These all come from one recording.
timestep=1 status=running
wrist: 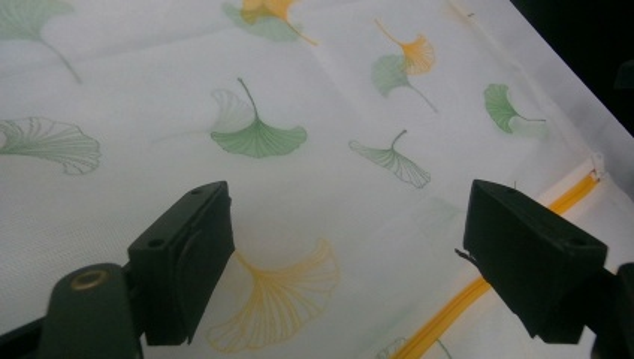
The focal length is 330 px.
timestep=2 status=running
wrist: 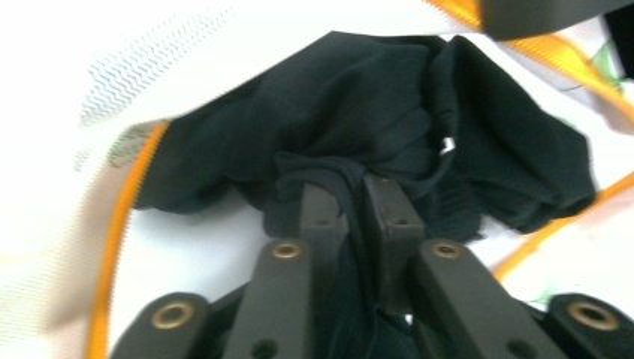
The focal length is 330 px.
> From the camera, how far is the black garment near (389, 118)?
approximately 10.6 centimeters
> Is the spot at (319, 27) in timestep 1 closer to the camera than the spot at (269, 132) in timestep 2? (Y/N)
N
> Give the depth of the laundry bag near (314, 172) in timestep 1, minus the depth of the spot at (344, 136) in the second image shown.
9.0 centimeters
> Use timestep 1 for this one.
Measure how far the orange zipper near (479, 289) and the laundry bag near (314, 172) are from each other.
approximately 12.8 centimeters
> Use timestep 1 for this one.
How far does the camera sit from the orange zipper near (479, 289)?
approximately 20.4 centimeters
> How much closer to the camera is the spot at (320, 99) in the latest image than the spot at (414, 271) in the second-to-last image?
8.6 centimeters
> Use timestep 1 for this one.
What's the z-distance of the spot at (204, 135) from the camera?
approximately 17.7 centimeters
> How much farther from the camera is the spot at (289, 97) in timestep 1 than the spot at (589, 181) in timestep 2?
5.5 centimeters
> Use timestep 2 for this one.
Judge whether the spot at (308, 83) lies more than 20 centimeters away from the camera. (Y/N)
N
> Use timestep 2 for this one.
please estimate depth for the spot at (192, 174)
approximately 12.2 centimeters
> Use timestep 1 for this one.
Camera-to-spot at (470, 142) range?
approximately 25.5 centimeters
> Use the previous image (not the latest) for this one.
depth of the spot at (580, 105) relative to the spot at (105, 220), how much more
approximately 19.8 centimeters
